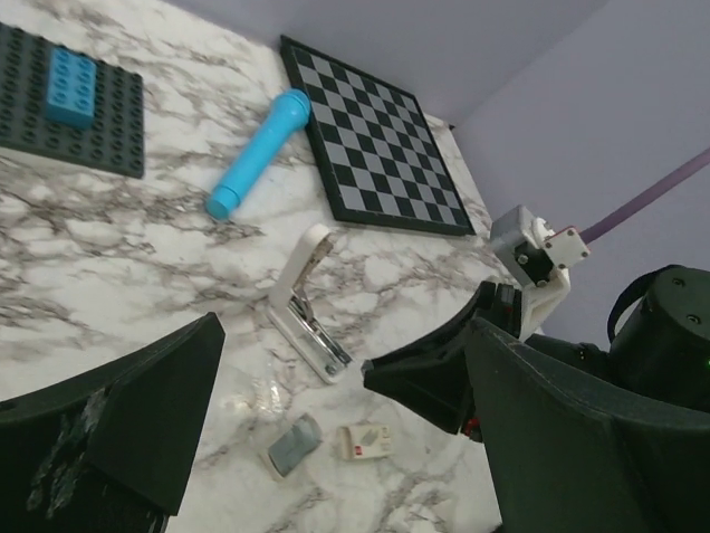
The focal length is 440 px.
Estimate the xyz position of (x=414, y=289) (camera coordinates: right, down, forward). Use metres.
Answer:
(0.083, 0.033, 0.609)

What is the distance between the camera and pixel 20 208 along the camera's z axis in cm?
33.2

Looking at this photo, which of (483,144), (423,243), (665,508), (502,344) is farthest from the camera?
(483,144)

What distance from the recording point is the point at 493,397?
11.6cm

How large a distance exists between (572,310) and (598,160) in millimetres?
277

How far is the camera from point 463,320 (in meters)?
0.31

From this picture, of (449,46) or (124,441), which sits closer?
(124,441)

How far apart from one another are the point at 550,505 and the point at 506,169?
0.92m

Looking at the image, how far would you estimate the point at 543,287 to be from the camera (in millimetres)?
254

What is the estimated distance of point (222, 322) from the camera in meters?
0.40

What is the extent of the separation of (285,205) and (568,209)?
57.4 cm

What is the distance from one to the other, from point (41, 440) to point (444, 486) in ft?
1.61

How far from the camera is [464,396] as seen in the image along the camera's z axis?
0.989 ft

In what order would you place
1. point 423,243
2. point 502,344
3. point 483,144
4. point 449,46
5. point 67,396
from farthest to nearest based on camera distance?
point 483,144 > point 449,46 > point 423,243 > point 502,344 > point 67,396

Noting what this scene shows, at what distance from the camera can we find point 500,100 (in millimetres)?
936

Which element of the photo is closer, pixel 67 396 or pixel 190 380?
pixel 67 396

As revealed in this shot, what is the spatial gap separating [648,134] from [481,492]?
0.64m

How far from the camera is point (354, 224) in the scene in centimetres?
59.0

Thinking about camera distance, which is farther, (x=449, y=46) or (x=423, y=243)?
(x=449, y=46)

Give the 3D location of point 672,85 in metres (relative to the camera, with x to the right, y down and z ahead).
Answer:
(0.520, -0.296, 0.707)

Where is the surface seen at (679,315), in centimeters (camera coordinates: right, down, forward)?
(16.6, 2.5, 21.9)

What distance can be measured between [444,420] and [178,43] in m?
0.52

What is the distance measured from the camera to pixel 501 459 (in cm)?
11.1
